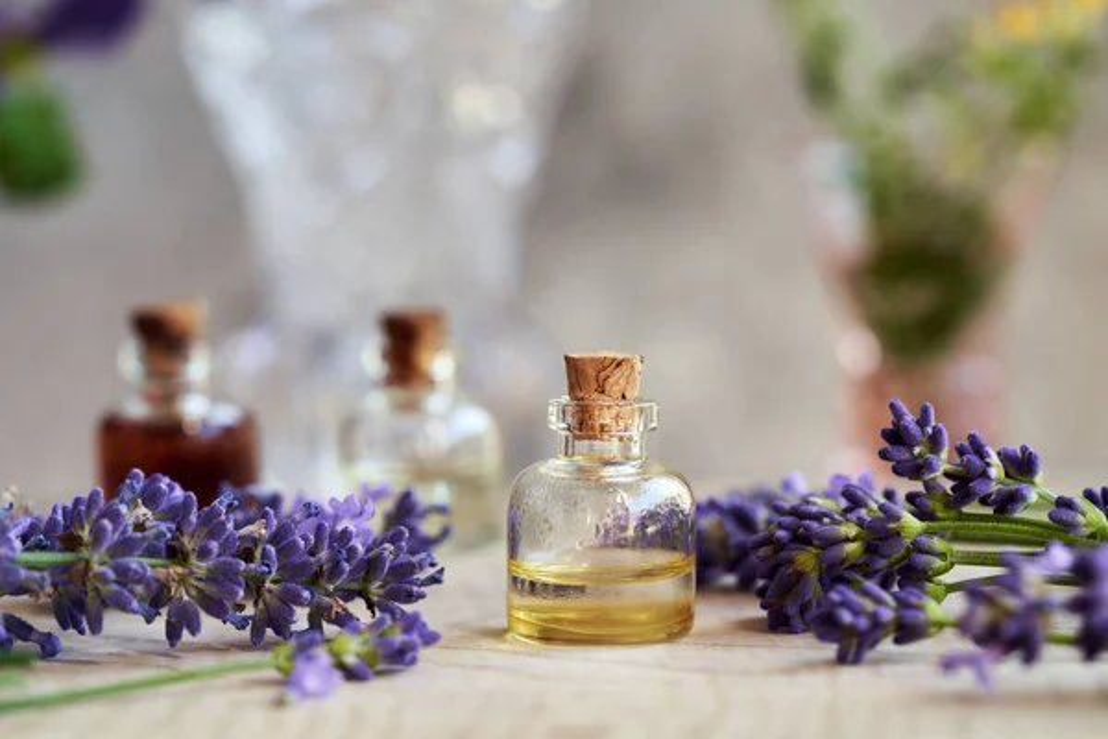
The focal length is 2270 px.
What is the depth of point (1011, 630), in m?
0.322
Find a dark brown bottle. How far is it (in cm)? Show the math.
Position in the image: (176, 411)
Endpoints: (150, 307), (202, 505)
Size in pixels = sqrt((202 - 150)^2 + (505 - 307)^2) = 205 px
Physical size ≈ 4.2 cm
Depth = focal length * physical size / size in pixels = 2270 * 4.2 / 205 = 46.5 cm
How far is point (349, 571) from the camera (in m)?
0.368
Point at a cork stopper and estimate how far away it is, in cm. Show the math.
Position in the image: (412, 344)
Endpoints: (403, 387), (420, 309)
Size in pixels = sqrt((420 - 403)^2 + (387 - 309)^2) = 80 px
Physical size ≈ 1.7 cm
Depth = focal length * physical size / size in pixels = 2270 * 1.7 / 80 = 48.2 cm
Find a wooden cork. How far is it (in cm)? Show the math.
Position in the image: (604, 390)
Endpoints: (602, 351), (608, 433)
Size in pixels = sqrt((608 - 602)^2 + (433 - 351)^2) = 82 px
Physical size ≈ 1.4 cm
Depth = focal length * physical size / size in pixels = 2270 * 1.4 / 82 = 38.8 cm
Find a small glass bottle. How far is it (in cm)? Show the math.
Position in the image: (601, 521)
Endpoints: (597, 643), (604, 355)
Size in pixels = sqrt((604 - 597)^2 + (643 - 355)^2) = 288 px
Physical size ≈ 4.8 cm
Depth = focal length * physical size / size in pixels = 2270 * 4.8 / 288 = 37.8 cm
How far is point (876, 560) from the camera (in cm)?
36.5
